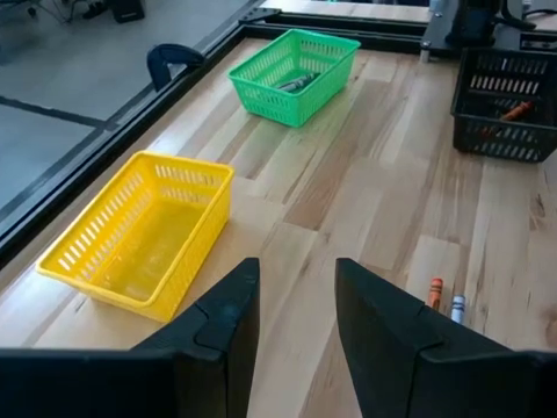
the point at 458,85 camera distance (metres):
0.42
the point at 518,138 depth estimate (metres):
0.38
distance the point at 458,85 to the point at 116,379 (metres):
0.47
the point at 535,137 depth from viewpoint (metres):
0.37
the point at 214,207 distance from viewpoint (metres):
0.32
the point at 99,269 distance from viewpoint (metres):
0.34
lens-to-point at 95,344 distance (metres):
0.30
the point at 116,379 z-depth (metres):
0.03
